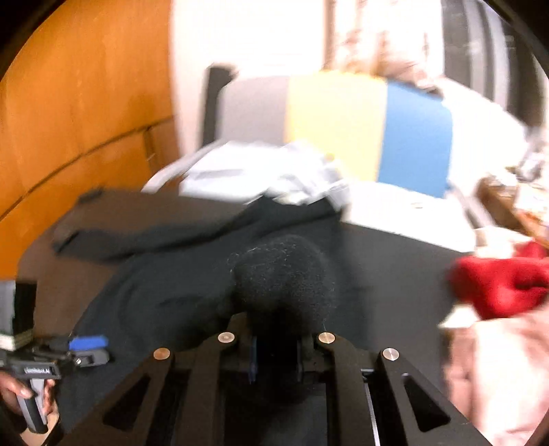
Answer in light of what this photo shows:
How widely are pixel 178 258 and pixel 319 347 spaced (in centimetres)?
27.7

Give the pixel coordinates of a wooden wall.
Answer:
[86, 103]

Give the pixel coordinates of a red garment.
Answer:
(498,281)

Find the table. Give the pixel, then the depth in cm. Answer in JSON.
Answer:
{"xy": [395, 274], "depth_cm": 27.0}

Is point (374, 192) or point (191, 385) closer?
point (191, 385)

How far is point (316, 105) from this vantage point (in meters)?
0.745

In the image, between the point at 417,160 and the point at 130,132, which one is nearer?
the point at 417,160

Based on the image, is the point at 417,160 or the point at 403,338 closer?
the point at 403,338

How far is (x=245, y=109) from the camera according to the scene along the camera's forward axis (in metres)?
0.876

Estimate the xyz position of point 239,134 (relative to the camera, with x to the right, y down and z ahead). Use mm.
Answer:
(-174, -517, 945)

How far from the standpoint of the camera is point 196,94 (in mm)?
1076

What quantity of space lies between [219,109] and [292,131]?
426 mm

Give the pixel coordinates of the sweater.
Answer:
(281, 285)

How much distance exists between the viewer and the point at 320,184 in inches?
27.41

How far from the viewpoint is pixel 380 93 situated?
630 mm

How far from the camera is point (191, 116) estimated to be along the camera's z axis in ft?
3.909

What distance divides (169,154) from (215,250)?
4.201 ft

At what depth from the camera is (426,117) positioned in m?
0.603

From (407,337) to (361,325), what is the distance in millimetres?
63

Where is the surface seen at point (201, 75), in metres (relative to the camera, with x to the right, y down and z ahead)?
(-0.460, -1.037, 0.977)

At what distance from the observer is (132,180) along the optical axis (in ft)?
3.295
